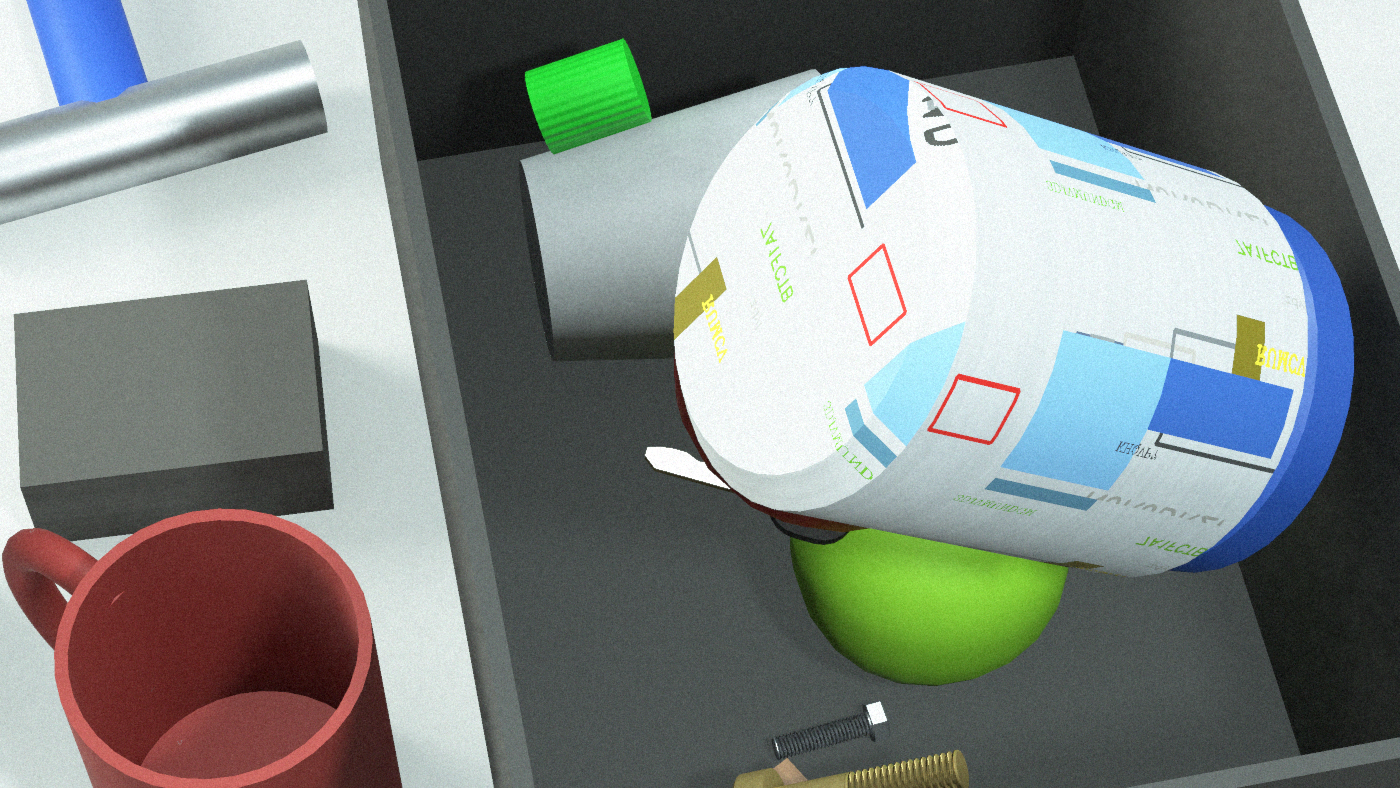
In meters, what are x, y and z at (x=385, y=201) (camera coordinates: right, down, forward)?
(-0.086, -0.053, 0.899)

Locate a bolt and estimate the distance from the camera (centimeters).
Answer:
[836, 732], 80.4 centimeters

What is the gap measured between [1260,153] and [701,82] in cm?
19.5

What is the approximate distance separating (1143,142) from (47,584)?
0.30 metres

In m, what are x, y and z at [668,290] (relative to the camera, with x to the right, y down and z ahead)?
(-0.008, -0.026, 0.816)

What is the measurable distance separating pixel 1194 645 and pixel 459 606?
7.30 inches

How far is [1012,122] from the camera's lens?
624 millimetres

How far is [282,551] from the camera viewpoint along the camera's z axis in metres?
0.75

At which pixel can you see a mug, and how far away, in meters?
[211,655], 0.795 meters

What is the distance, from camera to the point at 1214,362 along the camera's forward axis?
2.072 feet

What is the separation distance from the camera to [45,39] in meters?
0.90

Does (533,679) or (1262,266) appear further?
(533,679)

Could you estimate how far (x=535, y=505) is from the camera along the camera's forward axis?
0.84 metres

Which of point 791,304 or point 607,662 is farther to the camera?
point 607,662

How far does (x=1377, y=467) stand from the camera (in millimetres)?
706

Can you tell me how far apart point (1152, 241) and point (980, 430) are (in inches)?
2.13

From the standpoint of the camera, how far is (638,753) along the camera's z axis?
31.80 inches

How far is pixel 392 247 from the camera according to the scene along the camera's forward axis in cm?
89.1

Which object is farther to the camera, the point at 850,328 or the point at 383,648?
the point at 383,648
